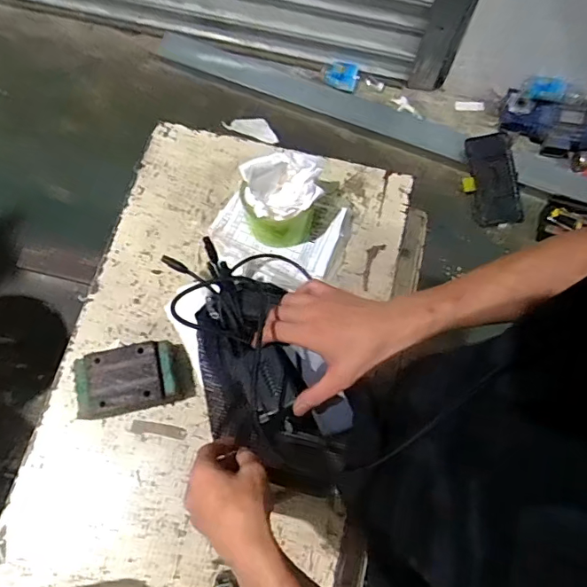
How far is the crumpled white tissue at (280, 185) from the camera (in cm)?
59.8
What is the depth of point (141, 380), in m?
0.560
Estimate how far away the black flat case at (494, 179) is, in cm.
163.9
